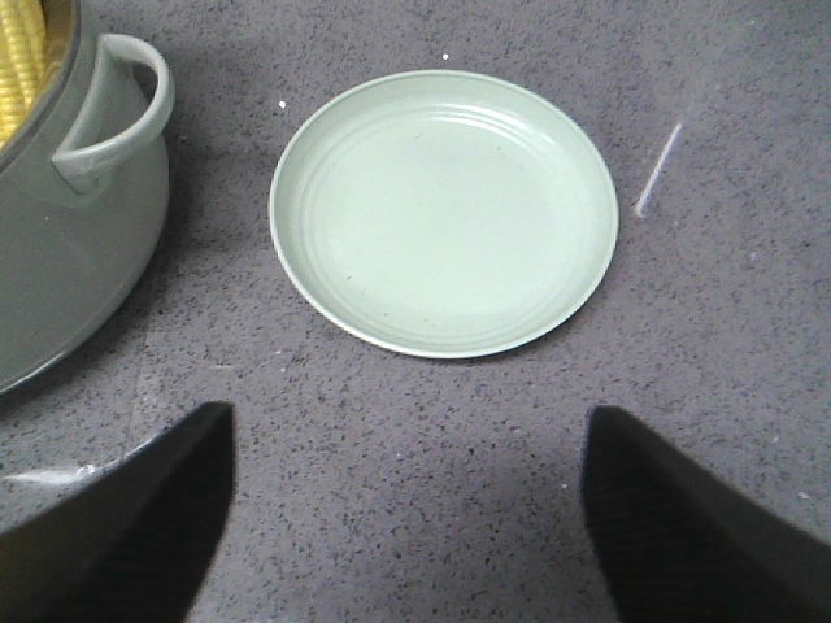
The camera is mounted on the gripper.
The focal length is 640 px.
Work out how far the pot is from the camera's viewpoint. Roughly 11.4 inches.
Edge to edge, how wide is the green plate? That'd be about 7.8 inches.
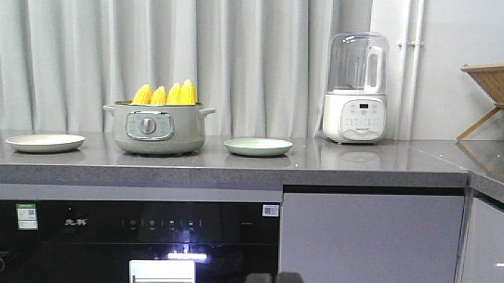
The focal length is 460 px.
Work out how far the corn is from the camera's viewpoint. Roughly 53.7 inches.
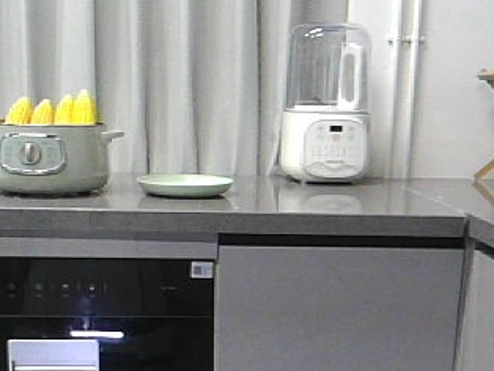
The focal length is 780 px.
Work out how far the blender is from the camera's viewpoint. Roughly 74.6 inches.
